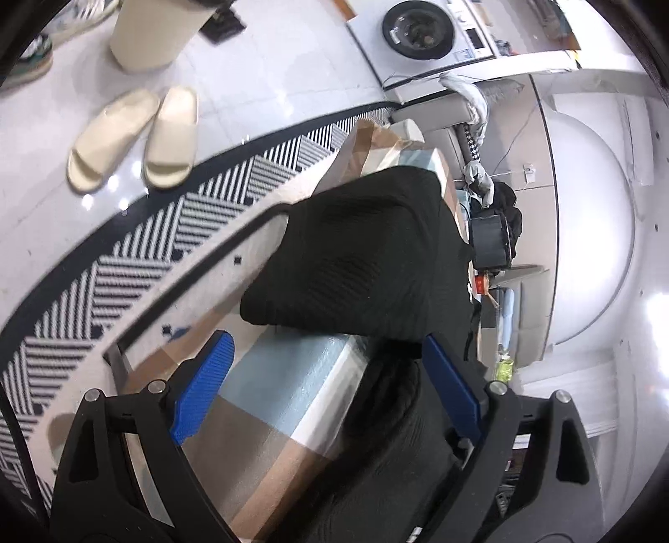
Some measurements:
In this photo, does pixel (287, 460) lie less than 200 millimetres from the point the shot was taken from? yep
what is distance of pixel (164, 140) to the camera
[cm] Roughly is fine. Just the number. 53
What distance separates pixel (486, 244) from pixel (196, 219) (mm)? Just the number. 1251
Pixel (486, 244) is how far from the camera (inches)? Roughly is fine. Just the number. 43
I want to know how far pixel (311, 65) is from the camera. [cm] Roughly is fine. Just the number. 113
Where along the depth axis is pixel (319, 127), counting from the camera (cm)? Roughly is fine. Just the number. 111
